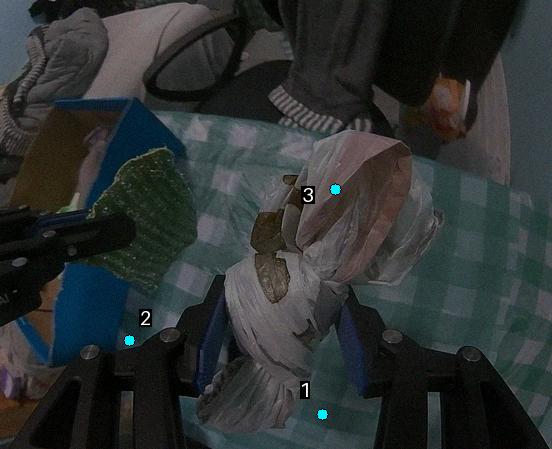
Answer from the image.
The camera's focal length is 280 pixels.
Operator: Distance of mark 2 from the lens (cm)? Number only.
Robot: 29.5
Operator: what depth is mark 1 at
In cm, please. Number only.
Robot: 23.1
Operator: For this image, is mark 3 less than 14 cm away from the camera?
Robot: Yep.
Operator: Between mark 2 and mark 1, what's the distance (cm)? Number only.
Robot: 24.5
